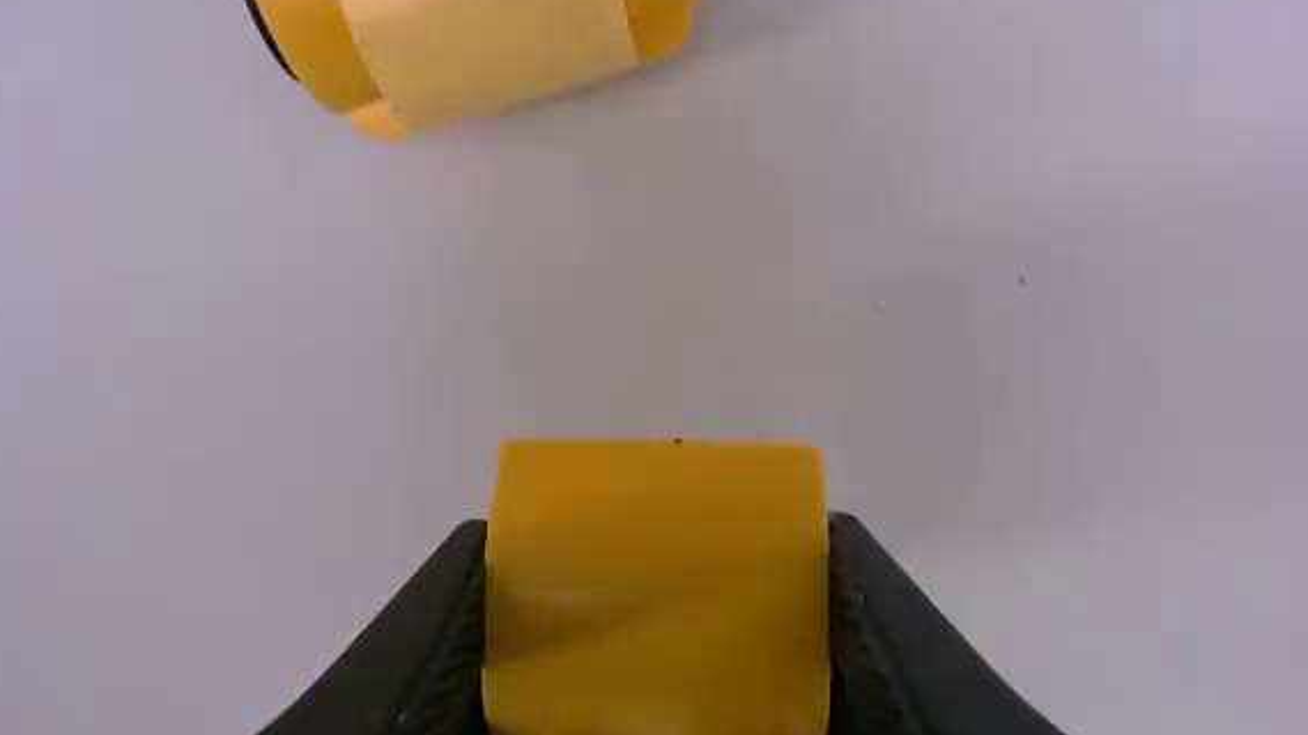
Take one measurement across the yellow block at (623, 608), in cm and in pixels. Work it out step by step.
Real size ≈ 3.1 cm
Endpoints: (486, 608), (826, 608)
Apparent size = 826 - 486 = 340 px
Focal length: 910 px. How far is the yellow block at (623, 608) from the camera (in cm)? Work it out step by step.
Distance from the camera = focal length · real size / apparent size = 910 · 3.1 / 340 = 8.3 cm
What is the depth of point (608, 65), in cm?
11.8
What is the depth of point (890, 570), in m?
0.079
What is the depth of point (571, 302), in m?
0.154
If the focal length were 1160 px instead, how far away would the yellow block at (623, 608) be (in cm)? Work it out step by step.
Distance from the camera = focal length · real size / apparent size = 1160 · 3.1 / 340 = 10.6 cm
